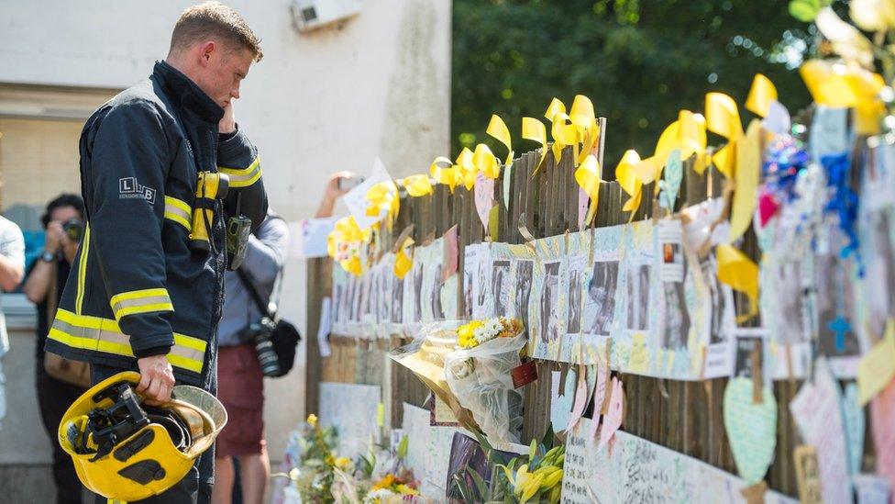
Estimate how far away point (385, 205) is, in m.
11.207
